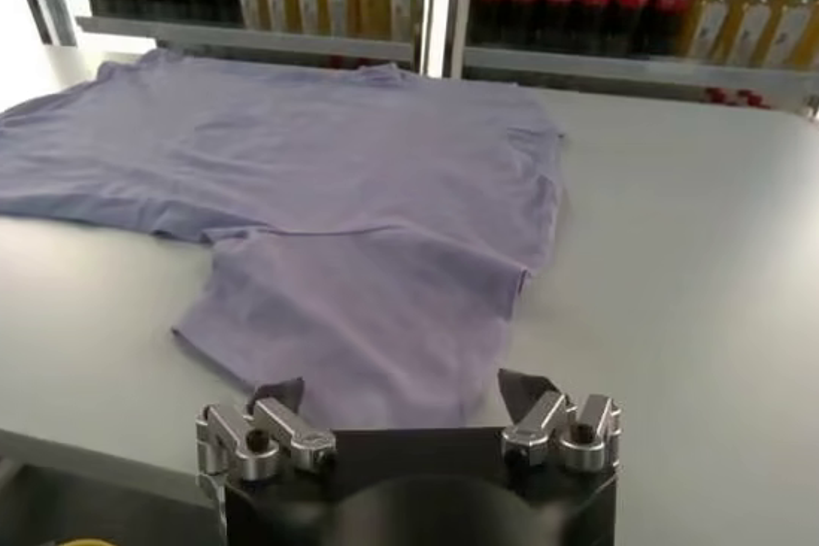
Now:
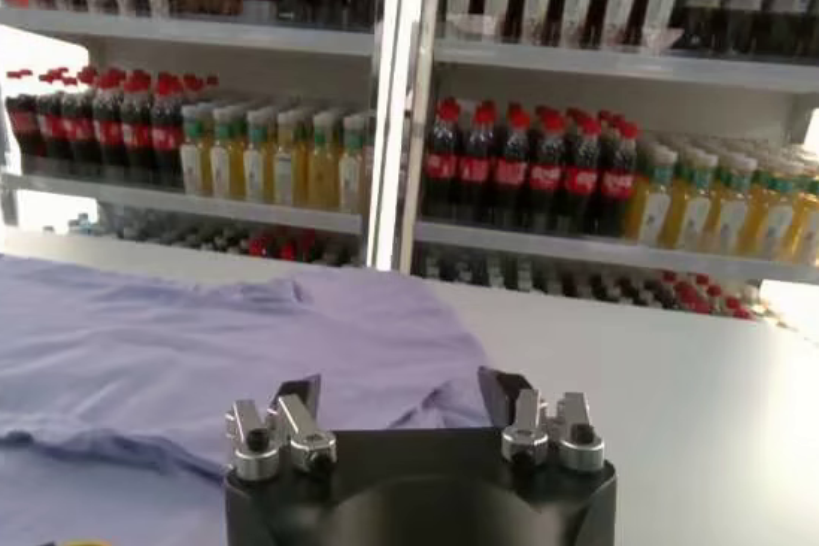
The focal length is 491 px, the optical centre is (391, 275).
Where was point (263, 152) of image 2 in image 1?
out of view
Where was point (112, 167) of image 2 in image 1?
[174, 5]
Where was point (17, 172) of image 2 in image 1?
[87, 14]
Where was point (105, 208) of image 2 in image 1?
[166, 46]
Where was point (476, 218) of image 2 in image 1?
[526, 41]
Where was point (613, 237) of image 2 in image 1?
[663, 55]
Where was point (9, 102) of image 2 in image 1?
out of view
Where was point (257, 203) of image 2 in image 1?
[312, 34]
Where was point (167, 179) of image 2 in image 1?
[226, 14]
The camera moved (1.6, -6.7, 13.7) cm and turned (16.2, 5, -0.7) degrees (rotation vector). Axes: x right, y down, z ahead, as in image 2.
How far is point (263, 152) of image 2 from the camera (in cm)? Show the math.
Match in image 1: out of view, so can't triangulate
Depth ~ 105.8 cm
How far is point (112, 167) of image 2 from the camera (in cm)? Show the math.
Match in image 1: (174, 5)
Lens distortion: small
Without the rotation = (174, 5) rotated by (-16.2, -5, 0.7) degrees = (149, 156)
Disparity in x = 149 - 112 = 37 px
Pixels from centre = 149 - 391 = -242 px
Depth = (focal length * move right - pixels from centre * move ahead) / disparity = (491 * 1.6 - (-242) * 13.7) / 37 = (785.6 - (-3315.4)) / 37 = 4101 / 37 = 110.8 cm
